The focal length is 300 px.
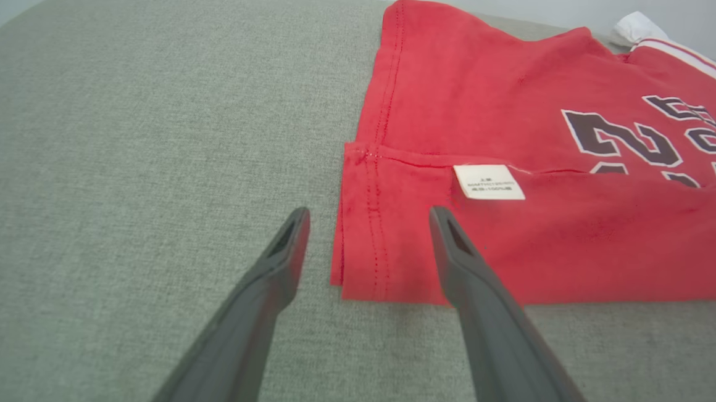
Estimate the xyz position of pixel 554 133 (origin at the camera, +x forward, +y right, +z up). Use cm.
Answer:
(18.7, 12.7, 4.4)

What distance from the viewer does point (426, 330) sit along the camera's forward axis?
4.92 inches

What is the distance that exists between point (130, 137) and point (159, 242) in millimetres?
73

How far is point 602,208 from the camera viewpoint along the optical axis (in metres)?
0.147

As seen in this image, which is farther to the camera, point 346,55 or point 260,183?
point 346,55

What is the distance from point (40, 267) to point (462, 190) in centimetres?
20.1

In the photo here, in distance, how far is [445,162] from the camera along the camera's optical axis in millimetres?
163

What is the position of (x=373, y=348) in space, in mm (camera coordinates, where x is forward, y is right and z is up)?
(121, 7, -61)

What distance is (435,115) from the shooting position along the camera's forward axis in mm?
185

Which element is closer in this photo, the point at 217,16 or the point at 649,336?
the point at 649,336

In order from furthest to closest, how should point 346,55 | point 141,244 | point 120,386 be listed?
point 346,55, point 141,244, point 120,386

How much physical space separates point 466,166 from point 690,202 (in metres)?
0.127

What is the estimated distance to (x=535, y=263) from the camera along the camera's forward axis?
138mm

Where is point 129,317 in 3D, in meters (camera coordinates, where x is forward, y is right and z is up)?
(0.120, -0.094, -0.048)

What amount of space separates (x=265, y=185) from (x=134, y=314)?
0.257 feet

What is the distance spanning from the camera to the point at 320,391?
113 millimetres

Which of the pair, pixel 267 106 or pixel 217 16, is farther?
pixel 217 16

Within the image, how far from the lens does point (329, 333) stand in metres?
0.123

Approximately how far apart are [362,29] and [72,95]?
8.20 inches

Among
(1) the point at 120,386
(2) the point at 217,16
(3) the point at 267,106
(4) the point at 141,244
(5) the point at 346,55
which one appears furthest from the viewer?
(2) the point at 217,16

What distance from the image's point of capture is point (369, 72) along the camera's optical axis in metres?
0.209

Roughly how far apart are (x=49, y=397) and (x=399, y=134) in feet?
0.636

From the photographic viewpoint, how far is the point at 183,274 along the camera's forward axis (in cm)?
13.0
